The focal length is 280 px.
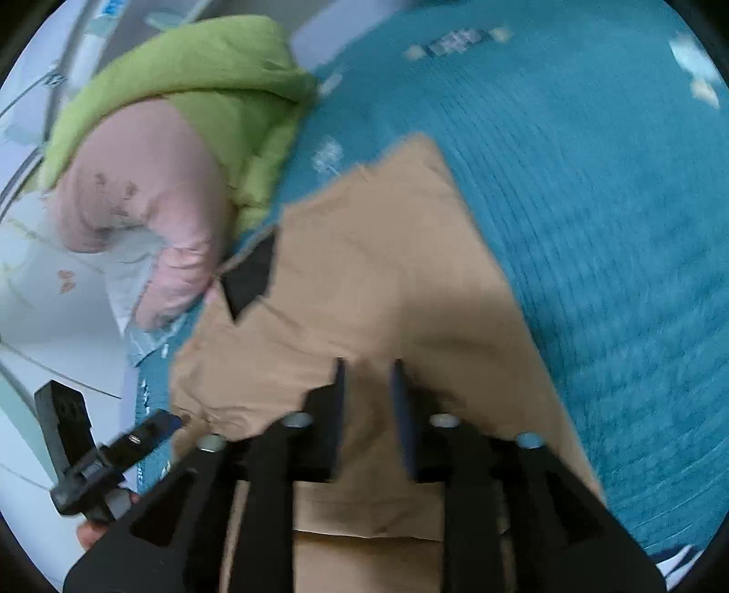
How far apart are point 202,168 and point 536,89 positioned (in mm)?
407

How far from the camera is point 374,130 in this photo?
0.277 m

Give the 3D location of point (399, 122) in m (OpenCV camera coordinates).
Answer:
(0.038, -0.184, 0.252)

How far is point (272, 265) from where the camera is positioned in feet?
0.908

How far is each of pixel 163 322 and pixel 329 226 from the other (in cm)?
52.8

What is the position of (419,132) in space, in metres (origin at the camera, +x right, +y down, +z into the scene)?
(0.052, -0.154, 0.227)

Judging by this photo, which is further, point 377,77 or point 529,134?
point 377,77

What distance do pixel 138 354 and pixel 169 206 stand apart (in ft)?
2.243

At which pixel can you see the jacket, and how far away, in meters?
(387, 283), 0.174 meters

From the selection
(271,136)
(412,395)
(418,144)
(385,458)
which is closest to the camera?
(412,395)

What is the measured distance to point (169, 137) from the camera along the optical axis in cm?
27.2

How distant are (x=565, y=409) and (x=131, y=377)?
1069 millimetres

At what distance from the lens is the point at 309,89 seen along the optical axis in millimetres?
434

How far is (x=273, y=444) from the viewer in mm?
67

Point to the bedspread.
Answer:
(615,228)

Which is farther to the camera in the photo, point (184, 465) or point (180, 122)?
point (180, 122)

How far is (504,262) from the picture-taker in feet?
0.479

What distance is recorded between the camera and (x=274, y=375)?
0.211m

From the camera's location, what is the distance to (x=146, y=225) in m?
0.303
